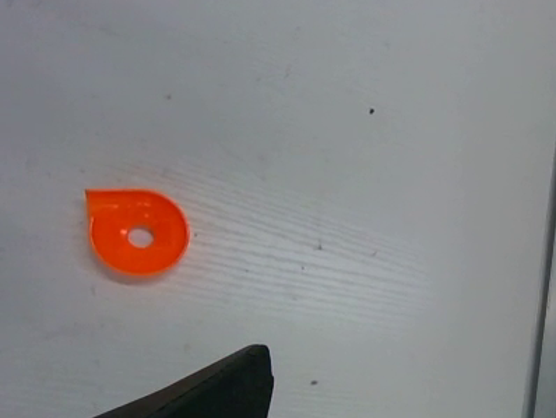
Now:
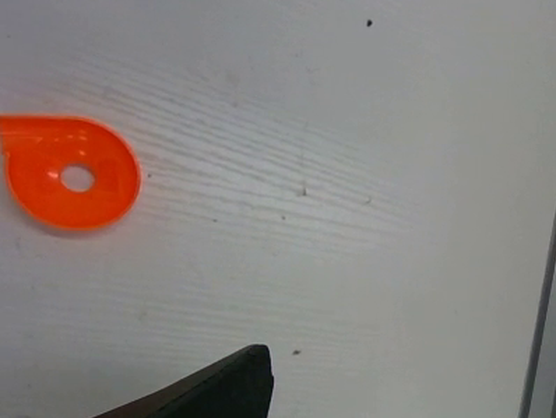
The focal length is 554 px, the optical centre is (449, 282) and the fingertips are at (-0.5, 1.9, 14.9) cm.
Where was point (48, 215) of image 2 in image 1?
[118, 265]
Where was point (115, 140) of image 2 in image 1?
[171, 207]
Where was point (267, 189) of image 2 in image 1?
[289, 245]
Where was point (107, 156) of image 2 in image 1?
[164, 220]
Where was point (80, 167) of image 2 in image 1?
[143, 228]
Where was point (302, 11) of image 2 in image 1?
[318, 107]
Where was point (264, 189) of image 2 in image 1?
[287, 245]
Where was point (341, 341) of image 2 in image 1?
[353, 374]
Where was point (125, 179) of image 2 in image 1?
[176, 237]
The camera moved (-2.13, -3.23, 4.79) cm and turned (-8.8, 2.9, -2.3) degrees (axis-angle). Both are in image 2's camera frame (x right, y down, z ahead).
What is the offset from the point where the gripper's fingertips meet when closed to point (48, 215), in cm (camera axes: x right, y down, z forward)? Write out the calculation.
Match in image 1: (118, 265)
Lens distortion: small
Corrected for the turn = (118, 265) rotated by (8.8, -2.9, 2.3) degrees = (75, 162)
Shift in y = 162 − 215 = -53 px
Pixels from centre = 162 − 282 = -120 px
Depth = (focal length × move down − pixels from centre × move ahead) ÷ shift = (554 × (-3.23) − (-120) × 4.79) ÷ (-53) = (-1789.42 − (-574.8)) ÷ (-53) = -1214.62 ÷ (-53) = 22.9 cm
Right of the camera ≈ -16.8 cm
Down from the camera ≈ -2.8 cm
Offset = (right, down, depth) − fingertips = (-16.8, -2.8, 22.9) − (-0.5, 1.9, 14.9) = (-16.3, -4.7, 8.0) cm
Between the fingers? no
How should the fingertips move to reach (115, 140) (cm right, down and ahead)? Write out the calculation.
Match in image 1: (171, 207)
Lens distortion: small
Corrected for the turn = (171, 207) rotated by (8.8, -2.9, 2.3) degrees = (129, 102)
Shift in y = 102 − 140 = -38 px
Pixels from centre = 102 − 282 = -180 px
Depth = (focal length × move down − pixels from centre × move ahead) ÷ shift = (554 × (-3.23) − (-180) × 4.79) ÷ (-38) = (-1789.42 − (-862.2)) ÷ (-38) = -927.22 ÷ (-38) = 24.4 cm
Right of the camera ≈ -14.9 cm
Down from the camera ≈ -6.3 cm
Offset = (right, down, depth) − fingertips = (-14.9, -6.3, 24.4) − (-0.5, 1.9, 14.9) = (-14.4, -8.2, 9.5) cm
Between the fingers? no
